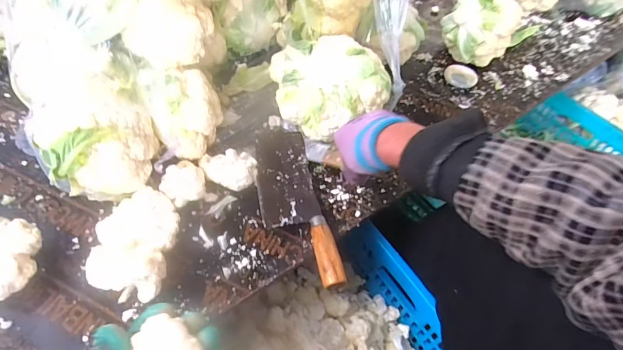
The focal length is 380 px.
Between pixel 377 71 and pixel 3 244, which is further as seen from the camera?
pixel 377 71

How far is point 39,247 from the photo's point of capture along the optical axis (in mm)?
493

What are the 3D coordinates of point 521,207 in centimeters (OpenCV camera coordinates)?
(18.2, 2.8, 33.3)

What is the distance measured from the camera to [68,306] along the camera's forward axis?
0.48 m

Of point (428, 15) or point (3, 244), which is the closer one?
point (3, 244)

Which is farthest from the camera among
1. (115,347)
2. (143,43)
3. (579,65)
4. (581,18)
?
(581,18)

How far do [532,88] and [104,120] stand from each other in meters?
0.84

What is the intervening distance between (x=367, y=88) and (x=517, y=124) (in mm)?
761

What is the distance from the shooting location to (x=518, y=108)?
31.20 inches

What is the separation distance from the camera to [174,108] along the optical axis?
0.54m

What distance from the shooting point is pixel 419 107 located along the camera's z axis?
0.76 metres

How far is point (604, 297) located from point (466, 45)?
66.8 cm

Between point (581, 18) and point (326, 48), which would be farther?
point (581, 18)

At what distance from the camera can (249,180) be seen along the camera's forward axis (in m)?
0.58

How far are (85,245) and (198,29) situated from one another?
34.4 centimetres

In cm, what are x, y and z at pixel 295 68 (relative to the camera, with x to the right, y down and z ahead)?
(-2.4, -16.5, 59.3)

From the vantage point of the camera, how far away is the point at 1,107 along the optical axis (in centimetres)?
66.7

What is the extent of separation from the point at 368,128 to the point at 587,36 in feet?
3.15

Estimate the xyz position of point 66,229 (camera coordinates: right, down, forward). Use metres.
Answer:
(-0.342, 0.077, 0.535)

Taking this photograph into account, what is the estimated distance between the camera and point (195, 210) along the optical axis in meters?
0.57

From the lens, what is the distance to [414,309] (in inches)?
26.04

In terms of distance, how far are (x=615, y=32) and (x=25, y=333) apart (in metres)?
1.50

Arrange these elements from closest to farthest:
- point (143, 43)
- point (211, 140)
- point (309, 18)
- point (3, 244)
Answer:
point (3, 244) → point (143, 43) → point (211, 140) → point (309, 18)
